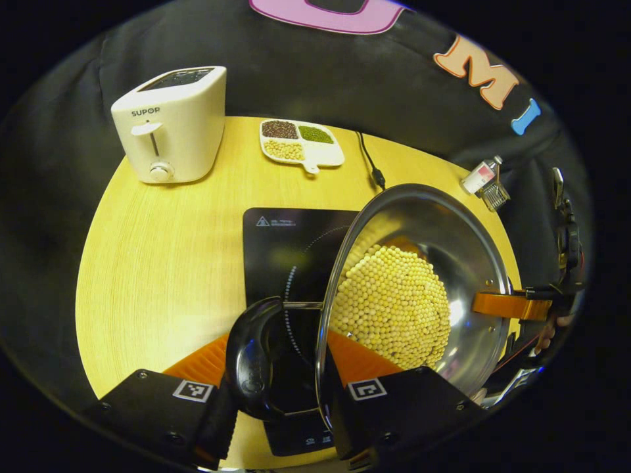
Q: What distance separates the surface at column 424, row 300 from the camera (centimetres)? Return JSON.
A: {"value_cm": 20.0}
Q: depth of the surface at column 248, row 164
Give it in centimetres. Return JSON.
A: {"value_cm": 30.5}
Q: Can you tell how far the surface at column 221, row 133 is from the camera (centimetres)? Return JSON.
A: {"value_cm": 30.3}
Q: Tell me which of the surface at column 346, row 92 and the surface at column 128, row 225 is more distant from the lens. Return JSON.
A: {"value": "surface at column 346, row 92"}
